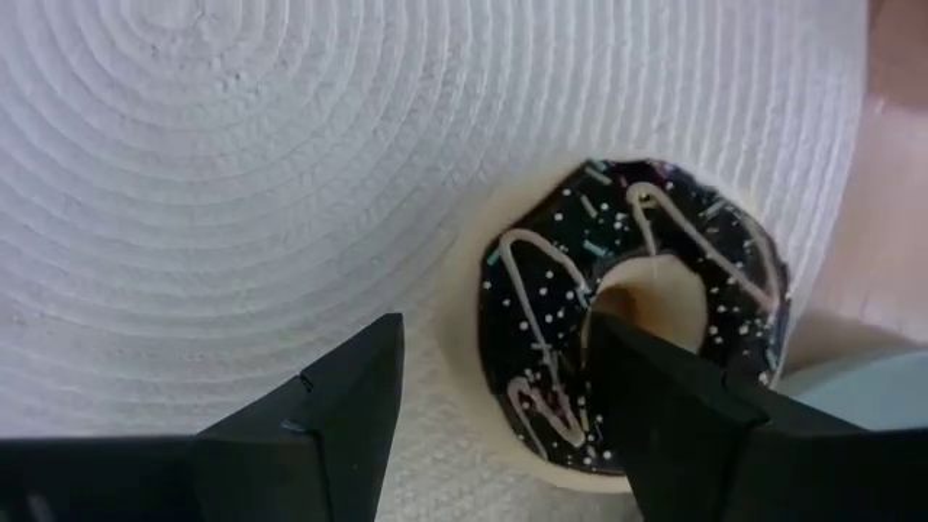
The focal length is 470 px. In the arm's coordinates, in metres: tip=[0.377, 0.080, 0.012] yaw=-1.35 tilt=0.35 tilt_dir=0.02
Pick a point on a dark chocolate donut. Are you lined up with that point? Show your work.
Dark chocolate donut: pixel (711, 276)
Where the gripper would land: (506, 341)
Gap right in the image ≈ 0.038 m
Gap up in the image ≈ 0.016 m
Image right, in the arm's axes = (cos(yaw), sin(yaw)) = (cos(-1.35), sin(-1.35)) = (0.219, -0.976)
Image up, in the arm's axes = (-sin(yaw), cos(yaw)) = (0.976, 0.219)
Move = gap right * image right + gap up * image up = 0.038 * (0.219, -0.976) + 0.016 * (0.976, 0.219) = (0.024, -0.034) m
Goal = tip + move = (0.377, 0.080) + (0.024, -0.034) = (0.401, 0.046) m
Length of the move = sqrt(0.024^2 + (-0.034)^2) = 0.042 m
Lined up (within 0.02 m)? 0.042 >= 0.02, so no
